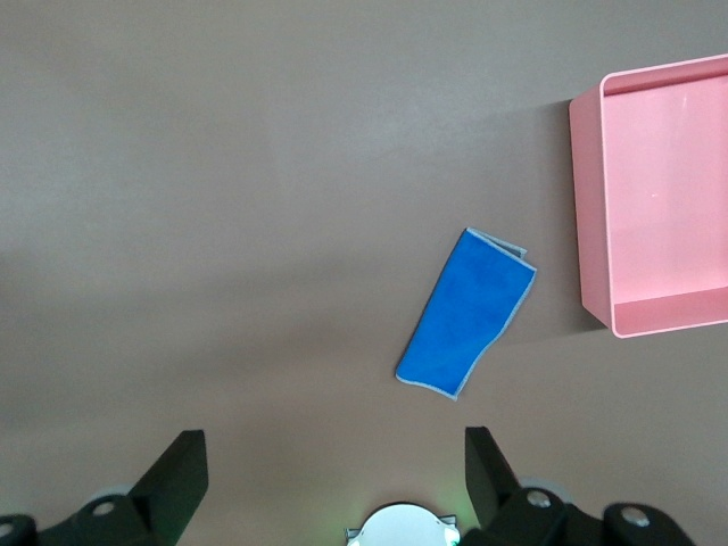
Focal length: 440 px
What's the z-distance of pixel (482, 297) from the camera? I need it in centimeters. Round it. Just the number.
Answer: 64
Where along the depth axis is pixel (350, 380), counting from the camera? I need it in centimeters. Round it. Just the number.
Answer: 68
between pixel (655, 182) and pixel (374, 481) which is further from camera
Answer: pixel (374, 481)
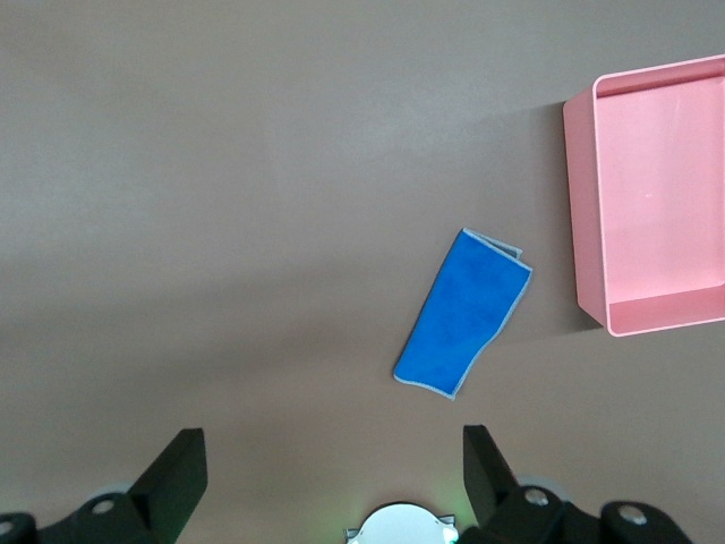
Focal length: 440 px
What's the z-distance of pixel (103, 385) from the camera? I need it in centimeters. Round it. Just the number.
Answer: 69
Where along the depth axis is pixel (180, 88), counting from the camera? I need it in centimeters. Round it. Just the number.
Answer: 60
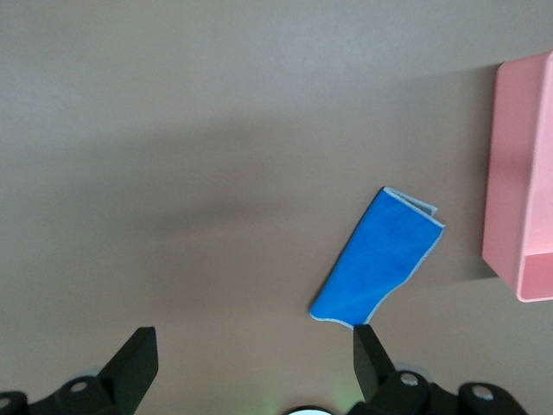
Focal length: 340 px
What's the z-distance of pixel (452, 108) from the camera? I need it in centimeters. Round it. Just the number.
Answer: 46
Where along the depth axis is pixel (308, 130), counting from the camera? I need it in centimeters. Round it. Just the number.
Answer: 47
